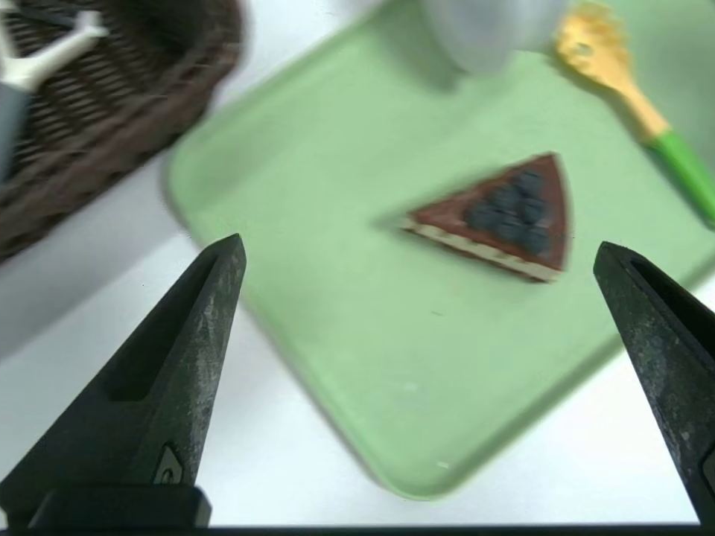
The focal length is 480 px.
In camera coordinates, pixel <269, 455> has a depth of 292 millimeters.
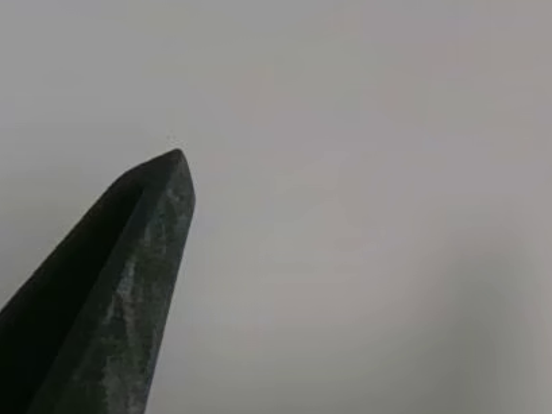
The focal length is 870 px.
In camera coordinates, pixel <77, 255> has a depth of 103 millimeters.
